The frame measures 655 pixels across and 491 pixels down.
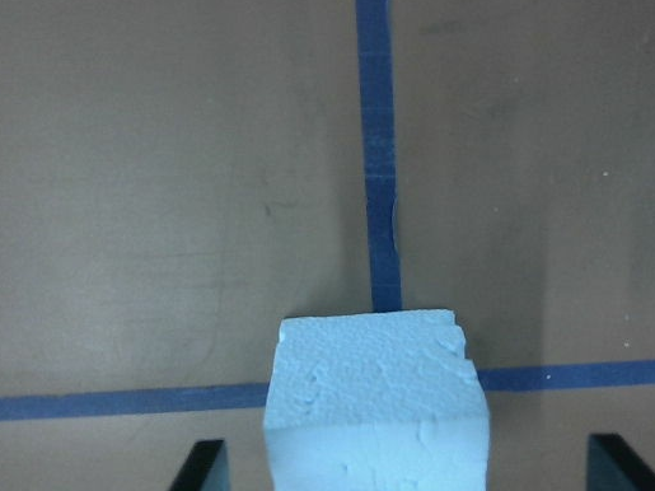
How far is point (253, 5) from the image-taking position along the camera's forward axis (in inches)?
6.66

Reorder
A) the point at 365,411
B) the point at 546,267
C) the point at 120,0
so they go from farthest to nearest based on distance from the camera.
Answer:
1. the point at 546,267
2. the point at 120,0
3. the point at 365,411

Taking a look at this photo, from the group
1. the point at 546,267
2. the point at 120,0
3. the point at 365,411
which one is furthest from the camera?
the point at 546,267

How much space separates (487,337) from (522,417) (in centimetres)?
3.6

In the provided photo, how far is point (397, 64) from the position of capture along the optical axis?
0.172 m

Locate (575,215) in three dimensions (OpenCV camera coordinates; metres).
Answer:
(0.080, -0.010, 0.185)

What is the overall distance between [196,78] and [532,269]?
0.401 ft

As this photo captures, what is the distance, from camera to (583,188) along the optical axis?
182 mm

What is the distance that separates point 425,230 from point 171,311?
0.293 feet

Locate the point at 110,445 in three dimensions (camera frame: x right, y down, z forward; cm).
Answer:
(-7.9, 7.3, 22.1)

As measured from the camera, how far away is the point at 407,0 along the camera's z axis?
0.546 ft

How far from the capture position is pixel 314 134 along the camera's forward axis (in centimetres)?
18.0

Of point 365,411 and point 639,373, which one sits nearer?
point 365,411

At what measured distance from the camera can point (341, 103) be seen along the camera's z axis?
0.177 m

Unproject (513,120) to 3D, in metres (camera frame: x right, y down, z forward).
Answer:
(0.057, -0.038, 0.176)

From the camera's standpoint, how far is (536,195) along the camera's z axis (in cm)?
18.3

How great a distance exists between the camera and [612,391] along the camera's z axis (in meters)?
0.206

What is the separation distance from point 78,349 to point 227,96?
0.102m

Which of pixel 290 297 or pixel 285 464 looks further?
pixel 290 297

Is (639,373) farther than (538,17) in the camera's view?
Yes

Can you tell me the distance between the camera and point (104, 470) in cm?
22.5

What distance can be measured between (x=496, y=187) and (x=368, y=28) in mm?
63
